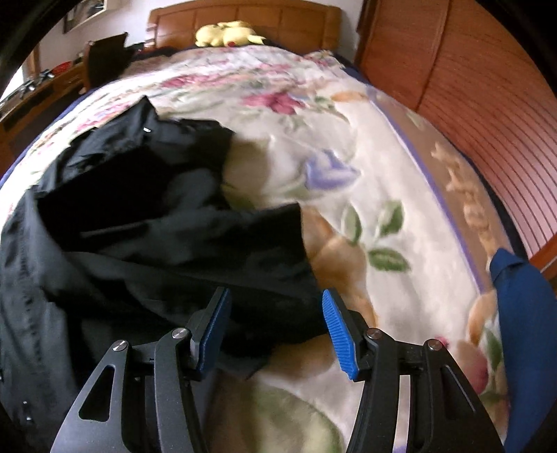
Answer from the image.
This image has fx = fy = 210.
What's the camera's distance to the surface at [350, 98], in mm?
407 millimeters.
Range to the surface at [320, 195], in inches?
The camera is 10.4 inches from the surface at [320, 195].
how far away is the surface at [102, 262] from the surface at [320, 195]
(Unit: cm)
Just about 25.2 centimeters.
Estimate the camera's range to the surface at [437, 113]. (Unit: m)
Maybe 0.475 meters.
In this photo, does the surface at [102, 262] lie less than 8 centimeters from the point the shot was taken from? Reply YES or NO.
NO
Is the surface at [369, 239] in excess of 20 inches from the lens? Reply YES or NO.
NO
